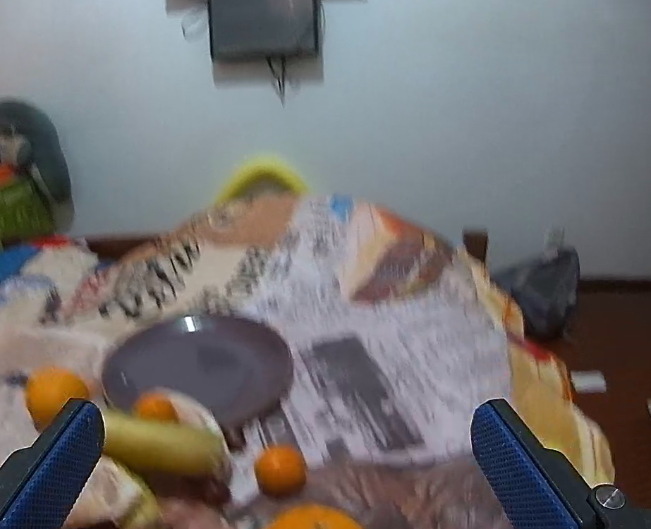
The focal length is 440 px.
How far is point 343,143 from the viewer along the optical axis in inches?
63.81

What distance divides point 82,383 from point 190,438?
0.156m

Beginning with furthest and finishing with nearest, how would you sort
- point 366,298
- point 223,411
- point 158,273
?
point 158,273 → point 366,298 → point 223,411

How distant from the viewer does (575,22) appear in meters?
1.366

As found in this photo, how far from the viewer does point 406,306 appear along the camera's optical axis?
56.8 cm

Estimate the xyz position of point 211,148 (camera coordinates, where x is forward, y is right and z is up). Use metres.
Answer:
(1.632, -0.438, 0.459)

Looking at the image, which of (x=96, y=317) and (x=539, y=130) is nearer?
(x=96, y=317)

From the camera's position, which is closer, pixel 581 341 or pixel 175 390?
pixel 175 390

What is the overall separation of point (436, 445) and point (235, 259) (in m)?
0.477

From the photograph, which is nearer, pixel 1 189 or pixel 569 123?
pixel 1 189

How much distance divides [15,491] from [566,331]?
1.817m

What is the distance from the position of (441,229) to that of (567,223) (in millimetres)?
602

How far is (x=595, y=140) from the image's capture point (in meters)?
1.562

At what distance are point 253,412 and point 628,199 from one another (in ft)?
6.598

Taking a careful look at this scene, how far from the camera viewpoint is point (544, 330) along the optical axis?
4.597 feet

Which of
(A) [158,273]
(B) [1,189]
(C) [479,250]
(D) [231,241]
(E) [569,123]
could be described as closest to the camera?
(A) [158,273]

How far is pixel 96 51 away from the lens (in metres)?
1.458

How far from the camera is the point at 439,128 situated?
1586 mm

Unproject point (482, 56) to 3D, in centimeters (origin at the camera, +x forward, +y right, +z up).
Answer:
(146.3, 61.4, 79.6)

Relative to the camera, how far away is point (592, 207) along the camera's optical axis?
1685 millimetres

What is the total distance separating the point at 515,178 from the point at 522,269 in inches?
15.50

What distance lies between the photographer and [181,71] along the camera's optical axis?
4.948ft

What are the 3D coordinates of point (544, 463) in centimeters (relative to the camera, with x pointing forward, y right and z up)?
(7.7, 4.7, -4.1)
